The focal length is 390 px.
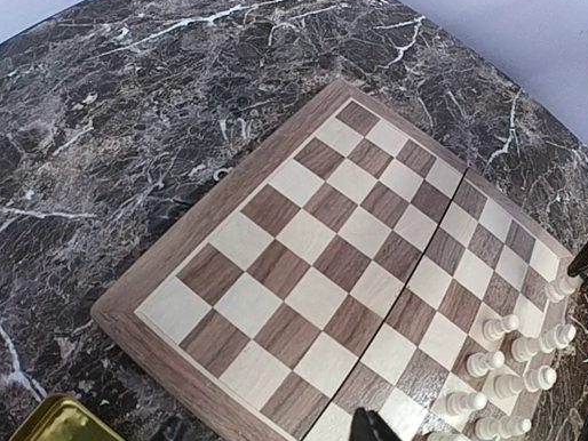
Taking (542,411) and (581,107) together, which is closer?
(542,411)

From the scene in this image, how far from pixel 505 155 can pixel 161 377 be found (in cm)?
39.3

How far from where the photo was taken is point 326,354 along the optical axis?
22.3cm

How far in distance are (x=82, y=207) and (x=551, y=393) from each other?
409mm

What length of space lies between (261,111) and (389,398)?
0.835ft

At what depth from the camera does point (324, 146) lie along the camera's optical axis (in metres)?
0.301

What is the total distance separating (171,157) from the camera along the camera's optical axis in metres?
0.299

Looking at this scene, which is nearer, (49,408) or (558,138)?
(49,408)

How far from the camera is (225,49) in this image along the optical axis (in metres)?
0.376

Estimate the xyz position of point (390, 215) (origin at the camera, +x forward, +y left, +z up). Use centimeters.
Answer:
(28.2, -7.1, 0.4)

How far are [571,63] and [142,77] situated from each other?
22.57 inches

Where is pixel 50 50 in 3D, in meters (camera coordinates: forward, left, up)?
(0.335, 0.255, 0.183)

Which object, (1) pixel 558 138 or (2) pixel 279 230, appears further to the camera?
(1) pixel 558 138

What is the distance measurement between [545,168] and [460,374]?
0.294m

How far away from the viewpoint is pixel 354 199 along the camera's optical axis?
0.282 m

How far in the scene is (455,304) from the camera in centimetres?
25.7

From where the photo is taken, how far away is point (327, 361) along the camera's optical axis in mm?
221

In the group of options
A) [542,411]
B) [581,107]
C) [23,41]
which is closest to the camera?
[542,411]

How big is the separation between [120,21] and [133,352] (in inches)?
14.29

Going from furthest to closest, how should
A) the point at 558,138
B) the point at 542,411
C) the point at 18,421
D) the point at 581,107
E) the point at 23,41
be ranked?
the point at 581,107
the point at 558,138
the point at 23,41
the point at 542,411
the point at 18,421

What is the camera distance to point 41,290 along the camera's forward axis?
0.741 ft

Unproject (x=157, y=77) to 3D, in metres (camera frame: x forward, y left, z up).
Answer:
(0.339, 0.127, 0.136)

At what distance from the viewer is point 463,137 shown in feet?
1.258
